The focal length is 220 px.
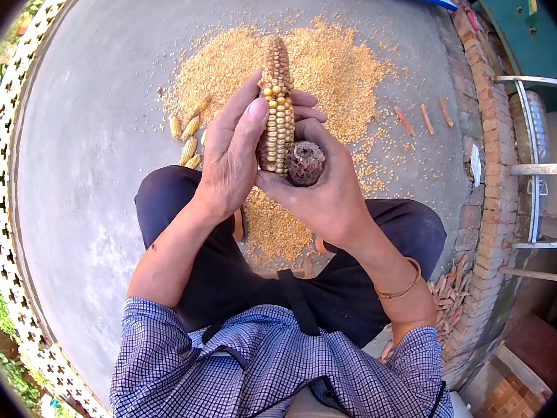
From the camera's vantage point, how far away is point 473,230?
722 millimetres

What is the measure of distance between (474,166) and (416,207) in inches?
31.50

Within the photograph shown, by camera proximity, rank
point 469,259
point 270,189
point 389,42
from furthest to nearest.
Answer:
point 469,259 → point 389,42 → point 270,189

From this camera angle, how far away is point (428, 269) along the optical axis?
282mm

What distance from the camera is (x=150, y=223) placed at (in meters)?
0.264

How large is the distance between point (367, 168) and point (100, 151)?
120.1cm

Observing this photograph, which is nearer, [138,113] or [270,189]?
[270,189]

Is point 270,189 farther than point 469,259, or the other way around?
point 469,259

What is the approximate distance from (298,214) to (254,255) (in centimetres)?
63.1

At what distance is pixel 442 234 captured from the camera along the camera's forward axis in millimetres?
273

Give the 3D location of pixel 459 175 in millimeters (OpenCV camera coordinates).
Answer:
(806, -147, 694)

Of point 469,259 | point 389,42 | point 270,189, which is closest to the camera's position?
point 270,189

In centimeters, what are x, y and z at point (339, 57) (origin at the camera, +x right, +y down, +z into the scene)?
(22.8, -57.3, 63.9)

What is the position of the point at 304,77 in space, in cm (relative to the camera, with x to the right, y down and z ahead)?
(8.9, -45.9, 64.3)

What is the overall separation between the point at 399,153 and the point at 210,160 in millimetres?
777

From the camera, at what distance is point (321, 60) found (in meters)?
0.640

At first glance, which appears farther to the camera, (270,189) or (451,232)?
(451,232)

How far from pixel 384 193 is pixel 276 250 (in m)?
0.456

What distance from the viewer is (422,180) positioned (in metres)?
0.717

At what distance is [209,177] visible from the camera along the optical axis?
0.558 feet

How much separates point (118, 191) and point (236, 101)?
929mm

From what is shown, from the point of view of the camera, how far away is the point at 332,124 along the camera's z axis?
69.4 cm

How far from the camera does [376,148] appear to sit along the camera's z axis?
0.715m
